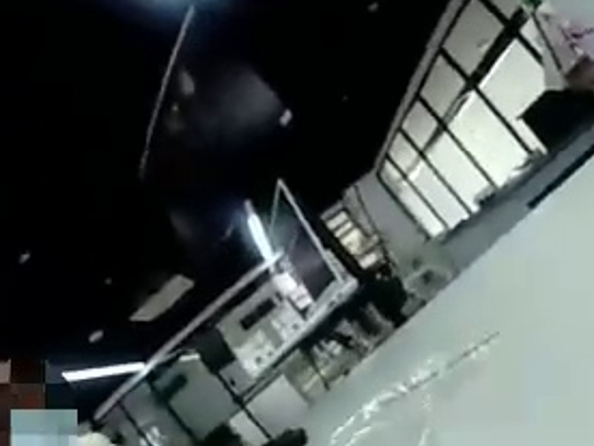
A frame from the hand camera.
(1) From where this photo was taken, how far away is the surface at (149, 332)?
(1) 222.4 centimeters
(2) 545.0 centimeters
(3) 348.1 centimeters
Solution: (2)
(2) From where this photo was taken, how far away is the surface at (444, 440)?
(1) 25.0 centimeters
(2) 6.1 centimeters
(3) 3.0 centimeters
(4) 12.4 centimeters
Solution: (1)
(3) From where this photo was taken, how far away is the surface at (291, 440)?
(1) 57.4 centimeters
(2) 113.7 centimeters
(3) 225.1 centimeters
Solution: (1)
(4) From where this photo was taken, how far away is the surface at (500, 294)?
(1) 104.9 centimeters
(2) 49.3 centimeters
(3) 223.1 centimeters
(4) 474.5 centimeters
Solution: (2)
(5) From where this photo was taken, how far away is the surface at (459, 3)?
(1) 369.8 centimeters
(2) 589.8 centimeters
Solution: (1)
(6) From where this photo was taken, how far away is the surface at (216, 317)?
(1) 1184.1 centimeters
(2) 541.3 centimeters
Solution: (2)
